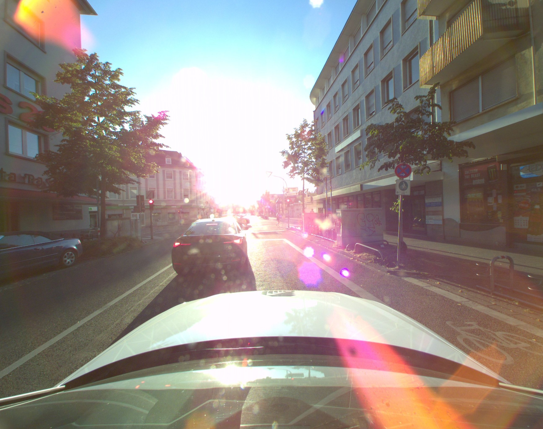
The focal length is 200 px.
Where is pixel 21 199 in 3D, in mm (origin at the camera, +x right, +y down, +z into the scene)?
(-10105, -562, 8095)

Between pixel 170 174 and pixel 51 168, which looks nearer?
pixel 51 168

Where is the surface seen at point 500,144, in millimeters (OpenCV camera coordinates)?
(7996, -2401, 7215)

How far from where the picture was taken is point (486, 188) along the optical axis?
25.1 ft

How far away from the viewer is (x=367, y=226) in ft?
29.6

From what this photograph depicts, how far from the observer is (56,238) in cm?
680

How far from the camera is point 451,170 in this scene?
8965mm

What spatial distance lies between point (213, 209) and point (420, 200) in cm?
5092

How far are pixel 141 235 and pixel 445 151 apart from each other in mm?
14716

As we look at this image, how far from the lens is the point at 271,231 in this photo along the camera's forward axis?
18497mm

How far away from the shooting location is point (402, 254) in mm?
6383

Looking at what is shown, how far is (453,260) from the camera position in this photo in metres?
5.89

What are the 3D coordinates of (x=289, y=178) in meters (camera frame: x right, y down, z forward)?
(1.15, -2.76, 16.32)

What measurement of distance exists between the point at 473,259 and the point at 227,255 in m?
6.91

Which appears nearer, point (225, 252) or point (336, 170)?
point (225, 252)

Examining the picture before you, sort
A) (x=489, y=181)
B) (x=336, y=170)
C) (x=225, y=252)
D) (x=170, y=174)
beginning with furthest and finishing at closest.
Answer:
(x=170, y=174)
(x=336, y=170)
(x=489, y=181)
(x=225, y=252)

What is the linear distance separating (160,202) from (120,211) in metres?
6.20

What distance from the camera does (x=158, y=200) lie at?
3799 cm

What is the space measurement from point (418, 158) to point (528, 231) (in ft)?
14.3

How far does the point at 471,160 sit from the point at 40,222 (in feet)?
67.5

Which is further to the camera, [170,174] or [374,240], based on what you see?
[170,174]

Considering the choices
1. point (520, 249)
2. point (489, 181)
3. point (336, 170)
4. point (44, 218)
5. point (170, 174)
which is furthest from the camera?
point (170, 174)

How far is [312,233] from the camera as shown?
1326 centimetres
